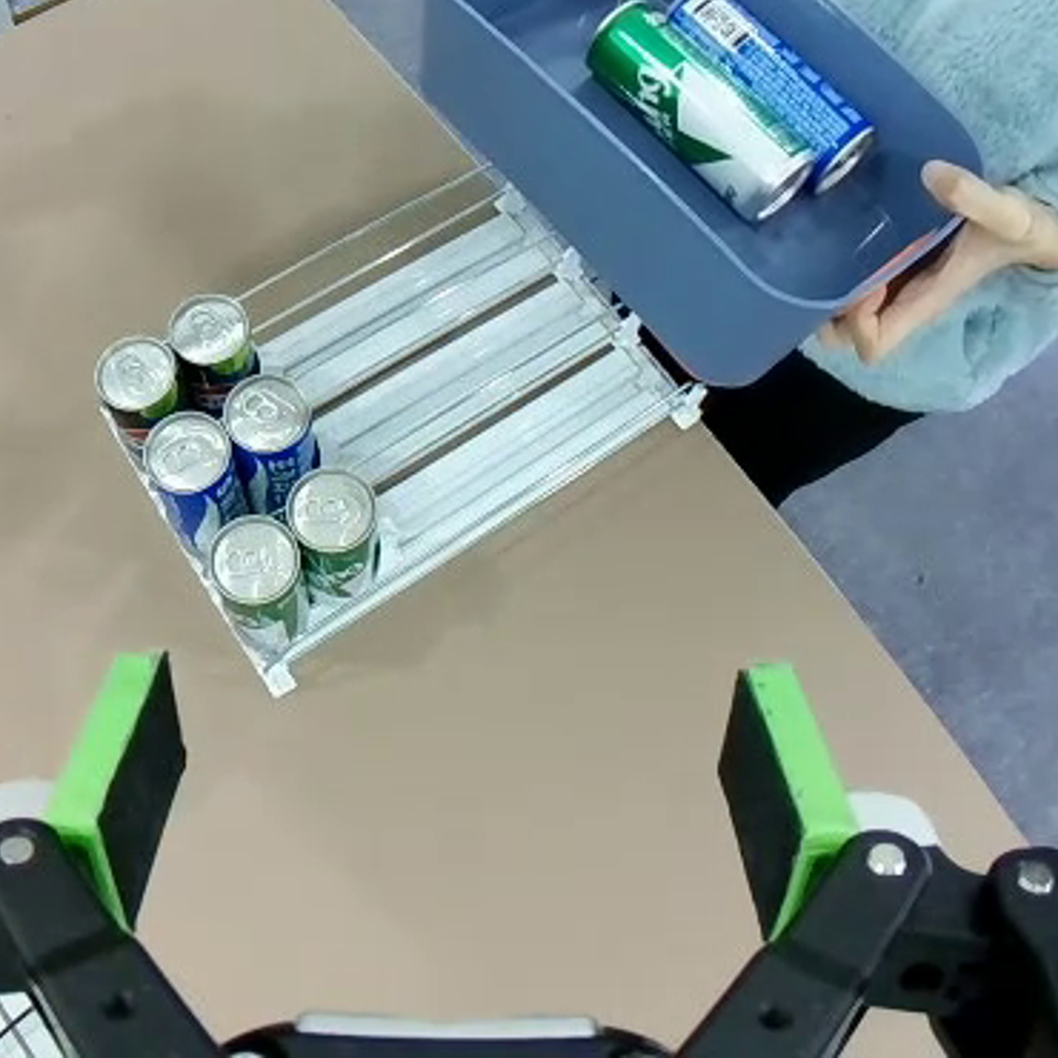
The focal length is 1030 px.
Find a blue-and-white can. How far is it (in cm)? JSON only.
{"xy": [187, 450], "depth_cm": 58.8}
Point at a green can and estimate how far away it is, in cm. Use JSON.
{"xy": [333, 513], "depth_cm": 58.1}
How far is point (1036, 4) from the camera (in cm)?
46.9
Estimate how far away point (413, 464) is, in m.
0.74
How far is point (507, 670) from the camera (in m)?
0.69
